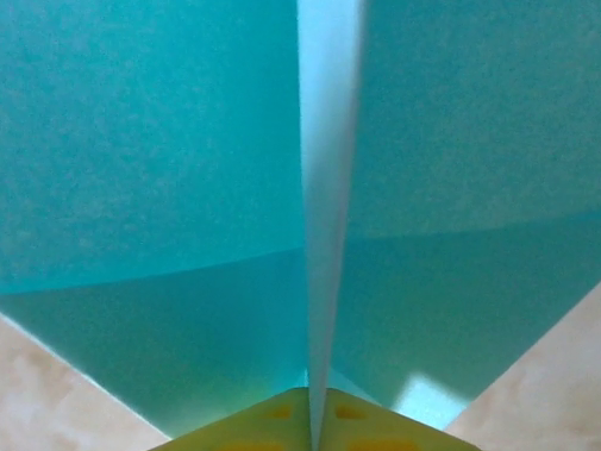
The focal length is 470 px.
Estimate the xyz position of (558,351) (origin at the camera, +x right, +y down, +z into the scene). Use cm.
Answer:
(8.3, 4.1, 14.7)

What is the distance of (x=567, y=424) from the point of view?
15.1 centimetres

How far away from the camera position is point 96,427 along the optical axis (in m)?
0.18

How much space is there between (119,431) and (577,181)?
0.595ft

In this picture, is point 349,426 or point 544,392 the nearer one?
point 349,426

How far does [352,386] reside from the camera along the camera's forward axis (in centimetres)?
10.0

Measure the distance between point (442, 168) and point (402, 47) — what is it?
21 mm

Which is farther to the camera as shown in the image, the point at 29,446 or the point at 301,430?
the point at 29,446

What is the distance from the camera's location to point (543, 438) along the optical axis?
0.504 feet

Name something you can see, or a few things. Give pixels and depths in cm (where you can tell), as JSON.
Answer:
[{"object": "paper plane", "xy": [156, 183]}, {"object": "table", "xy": [595, 398], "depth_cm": 14.8}]

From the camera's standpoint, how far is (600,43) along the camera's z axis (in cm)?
8.3

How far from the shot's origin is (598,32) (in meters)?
0.08

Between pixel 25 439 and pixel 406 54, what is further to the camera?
pixel 25 439

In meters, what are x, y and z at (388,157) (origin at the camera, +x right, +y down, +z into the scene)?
(0.015, -0.011, 0.079)

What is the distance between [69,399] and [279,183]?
0.16m

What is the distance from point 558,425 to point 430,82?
133mm

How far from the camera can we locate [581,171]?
82 millimetres

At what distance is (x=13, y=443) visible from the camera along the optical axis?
0.19 meters
